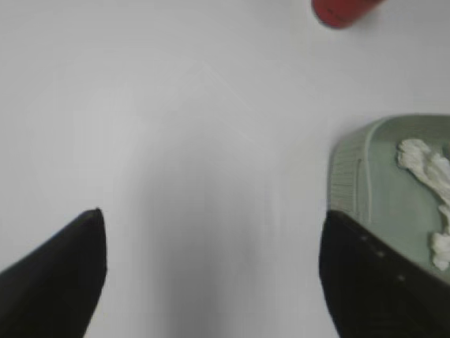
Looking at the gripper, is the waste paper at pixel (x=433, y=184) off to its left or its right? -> Right
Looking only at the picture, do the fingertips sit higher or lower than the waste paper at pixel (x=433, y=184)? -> Lower
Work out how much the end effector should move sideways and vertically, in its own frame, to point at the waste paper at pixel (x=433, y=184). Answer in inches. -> Right by 9.7 in, down by 5.2 in
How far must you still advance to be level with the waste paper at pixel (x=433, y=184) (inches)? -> 11.1 in
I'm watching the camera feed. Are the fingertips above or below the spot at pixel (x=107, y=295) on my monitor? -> Above
